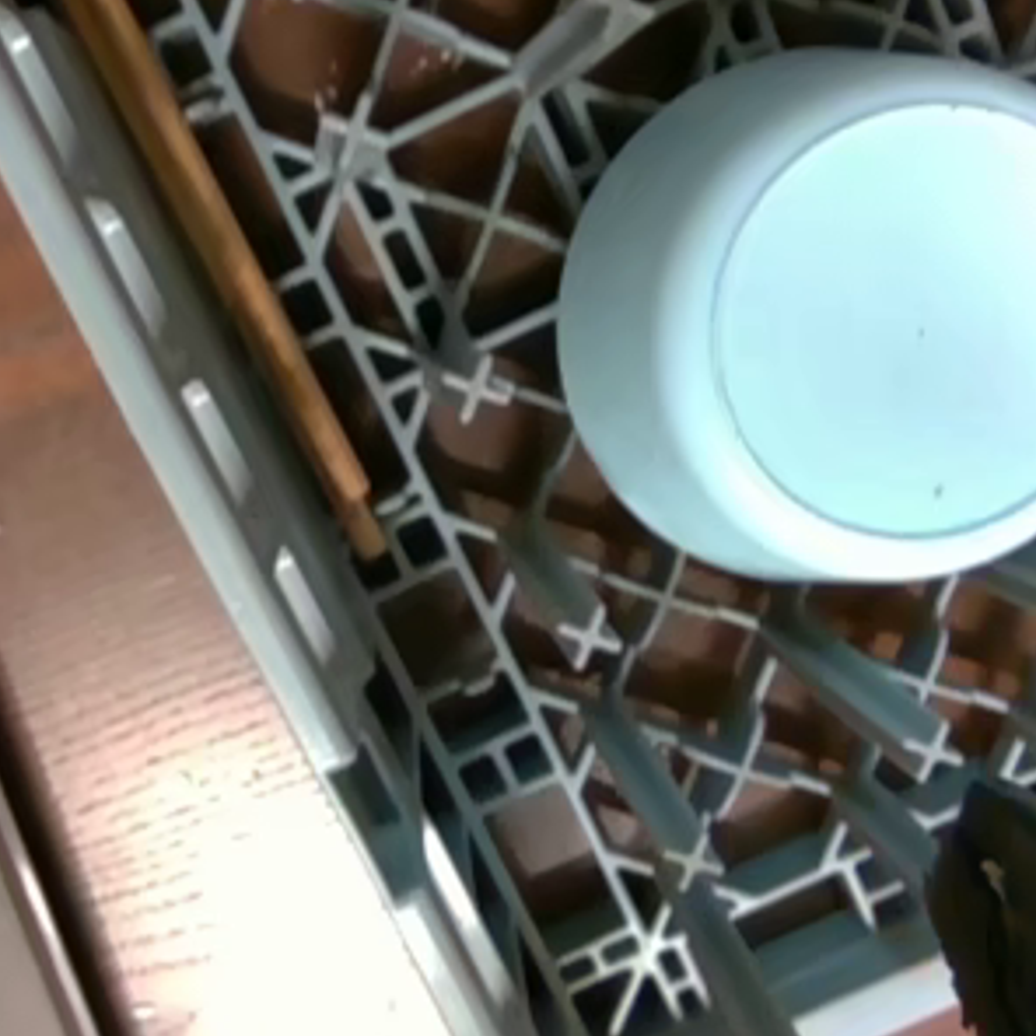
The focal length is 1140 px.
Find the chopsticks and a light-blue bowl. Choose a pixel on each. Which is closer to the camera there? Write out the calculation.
Chopsticks: at (183, 180), depth: about 26.9 cm
Light-blue bowl: at (869, 309), depth: about 21.0 cm
Comparison: 21.0 < 26.9
Answer: light-blue bowl
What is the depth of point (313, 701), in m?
0.22
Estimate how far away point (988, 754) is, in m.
0.32
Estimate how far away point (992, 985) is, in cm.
8.9
